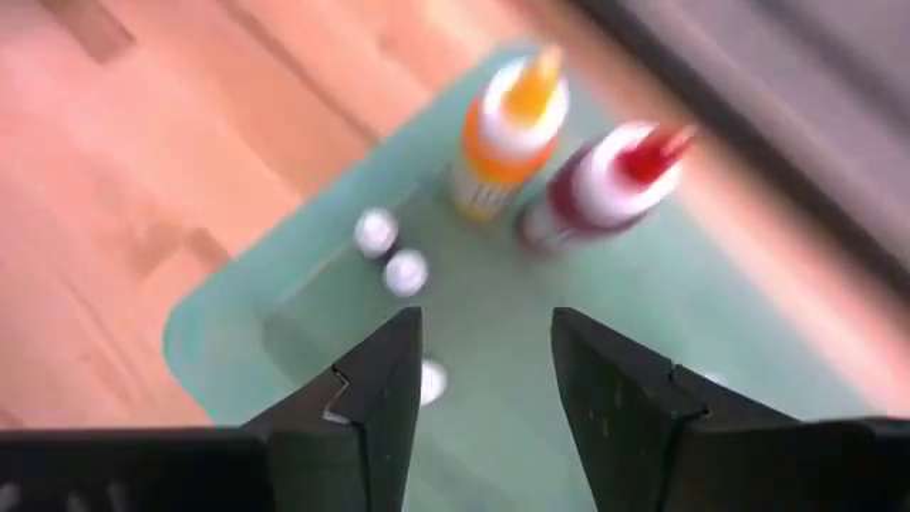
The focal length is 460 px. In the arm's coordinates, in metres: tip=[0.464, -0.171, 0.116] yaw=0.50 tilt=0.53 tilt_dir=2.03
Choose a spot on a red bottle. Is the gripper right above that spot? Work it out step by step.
Red bottle: pixel (605, 185)
Where the gripper would land: (470, 335)
Gap right in the image: about 0.040 m
Gap up in the image: about 0.048 m
Image right, in the arm's axes = (cos(yaw), sin(yaw)) = (cos(0.50), sin(0.50)) = (0.878, 0.479)
Image up, in the arm's axes = (-sin(yaw), cos(yaw)) = (-0.479, 0.878)
Move = gap right * image right + gap up * image up = 0.040 * (0.878, 0.479) + 0.048 * (-0.479, 0.878) = (0.012, 0.061) m
New position = tip + move = (0.464, -0.171) + (0.012, 0.061) = (0.476, -0.110) m
Distance to move = sqrt(0.012^2 + 0.061^2) = 0.062 m
Lined up (within 0.02 m)? 0.062 >= 0.02, so no
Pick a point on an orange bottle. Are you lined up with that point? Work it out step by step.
Orange bottle: pixel (508, 135)
Where the gripper would land: (470, 335)
Gap right in the image: about 0.008 m
Gap up in the image: about 0.064 m
Image right, in the arm's axes = (cos(yaw), sin(yaw)) = (cos(0.50), sin(0.50)) = (0.878, 0.479)
Image up, in the arm's axes = (-sin(yaw), cos(yaw)) = (-0.479, 0.878)
Move = gap right * image right + gap up * image up = 0.008 * (0.878, 0.479) + 0.064 * (-0.479, 0.878) = (-0.024, 0.060) m
New position = tip + move = (0.464, -0.171) + (-0.024, 0.060) = (0.440, -0.111) m
Distance to move = sqrt((-0.024)^2 + 0.060^2) = 0.065 m
Lined up (within 0.02 m)? 0.065 >= 0.02, so no
